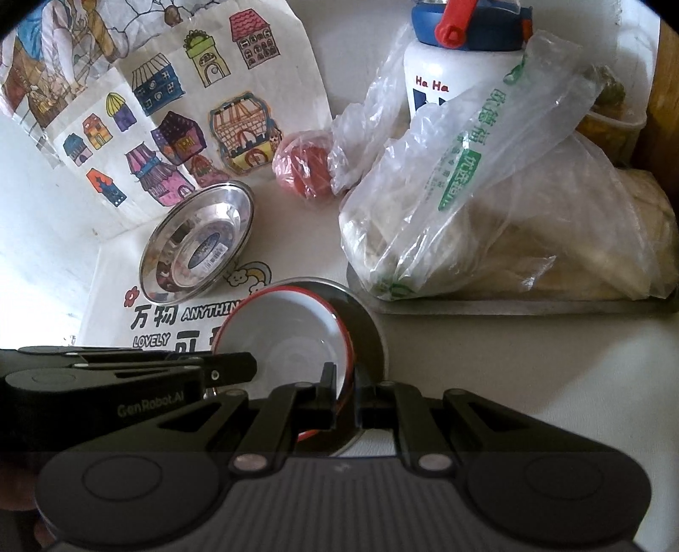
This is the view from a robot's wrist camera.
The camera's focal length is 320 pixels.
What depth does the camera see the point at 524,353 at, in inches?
7.5 inches

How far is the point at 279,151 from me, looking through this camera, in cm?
27.0 centimeters

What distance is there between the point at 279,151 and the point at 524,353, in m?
0.268 meters

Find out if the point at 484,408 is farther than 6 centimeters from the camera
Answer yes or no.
yes

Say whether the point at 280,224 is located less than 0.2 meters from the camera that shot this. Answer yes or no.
no

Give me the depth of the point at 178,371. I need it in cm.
11.0 centimeters

